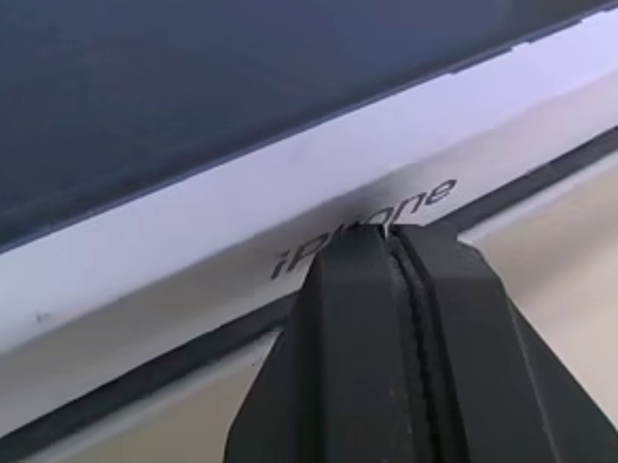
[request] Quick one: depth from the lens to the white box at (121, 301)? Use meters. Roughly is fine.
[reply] about 0.08 meters
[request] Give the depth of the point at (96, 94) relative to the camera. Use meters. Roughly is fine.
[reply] about 0.08 meters
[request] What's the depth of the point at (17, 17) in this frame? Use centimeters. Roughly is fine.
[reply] about 9 centimeters
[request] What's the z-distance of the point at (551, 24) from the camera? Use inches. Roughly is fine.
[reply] about 4 inches
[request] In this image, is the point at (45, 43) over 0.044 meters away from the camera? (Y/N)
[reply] Y
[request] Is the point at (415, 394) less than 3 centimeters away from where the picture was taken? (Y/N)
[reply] N
